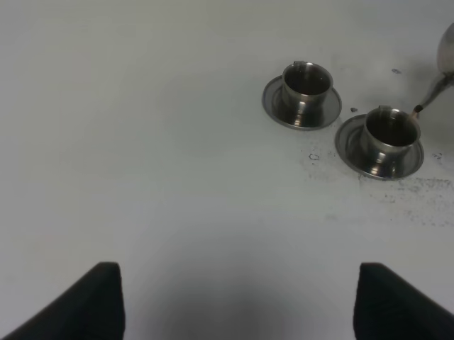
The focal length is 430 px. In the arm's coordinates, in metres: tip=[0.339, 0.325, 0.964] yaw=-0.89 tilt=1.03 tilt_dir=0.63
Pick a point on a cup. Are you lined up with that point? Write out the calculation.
Cup: at (389, 129)
Spot straight below the gripper: below the image
Error right in the image ~ 0.185 m
Error up in the image ~ 0.258 m
Image right, in the arm's axes = (cos(yaw), sin(yaw)) = (cos(-0.89), sin(-0.89)) = (0.629, -0.777)
Image up, in the arm's axes = (-sin(yaw), cos(yaw)) = (0.777, 0.629)
Move = error right * image right + error up * image up = 0.185 * (0.629, -0.777) + 0.258 * (0.777, 0.629) = (0.317, 0.019) m
Goal = tip + move = (0.339, 0.325) + (0.317, 0.019) = (0.656, 0.344) m
Length of the move = sqrt(0.317**2 + 0.019**2) = 0.318 m
Lined up (within 0.02 m)? 0.318 >= 0.02, so no
